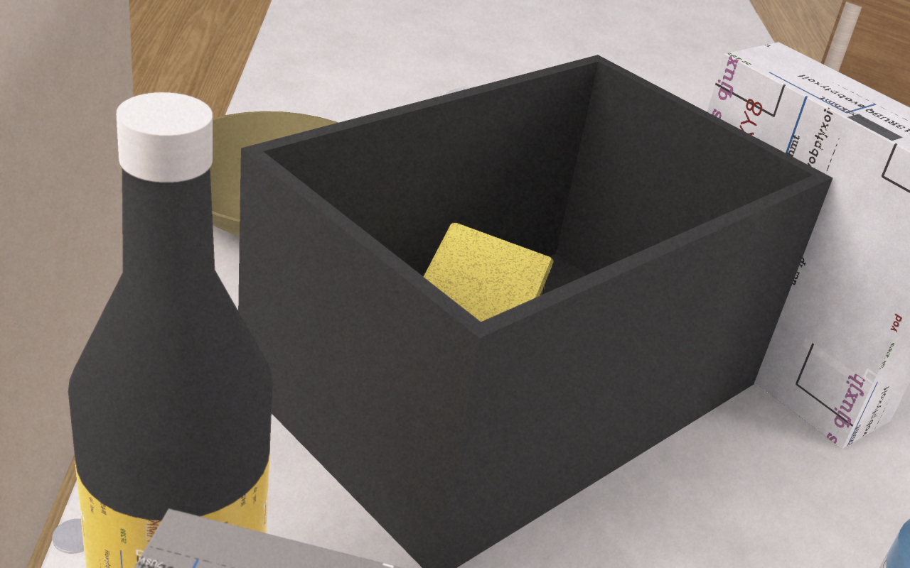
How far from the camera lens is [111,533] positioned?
41.2 cm

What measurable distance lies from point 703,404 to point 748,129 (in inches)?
7.30

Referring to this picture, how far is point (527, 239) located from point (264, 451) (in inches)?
17.12

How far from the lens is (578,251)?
842 millimetres

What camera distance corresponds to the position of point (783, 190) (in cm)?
64.1

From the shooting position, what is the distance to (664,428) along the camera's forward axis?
27.20 inches

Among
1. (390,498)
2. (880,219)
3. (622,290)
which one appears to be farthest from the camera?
(880,219)

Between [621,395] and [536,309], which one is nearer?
[536,309]

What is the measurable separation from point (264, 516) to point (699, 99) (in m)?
0.840

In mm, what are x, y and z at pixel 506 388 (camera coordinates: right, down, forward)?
(25, 52, 526)

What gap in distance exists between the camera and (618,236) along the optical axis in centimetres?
80.4

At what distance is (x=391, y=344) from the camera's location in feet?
1.782

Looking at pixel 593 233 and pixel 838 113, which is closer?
pixel 838 113

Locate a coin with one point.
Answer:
(69, 537)

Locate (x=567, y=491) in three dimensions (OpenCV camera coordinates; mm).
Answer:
(67, 124, 640)

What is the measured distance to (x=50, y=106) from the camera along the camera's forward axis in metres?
1.518

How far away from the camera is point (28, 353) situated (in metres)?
1.542

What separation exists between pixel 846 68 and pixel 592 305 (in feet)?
4.878
